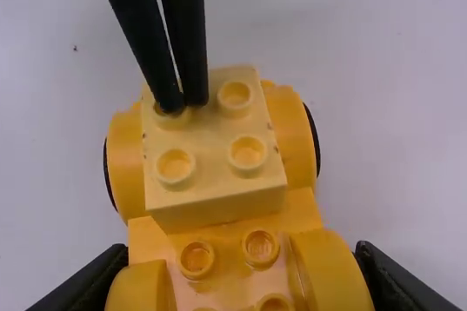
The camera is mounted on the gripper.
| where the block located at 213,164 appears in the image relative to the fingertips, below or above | above |
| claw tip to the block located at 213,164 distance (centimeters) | 3 |
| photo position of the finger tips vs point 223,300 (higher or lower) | higher |
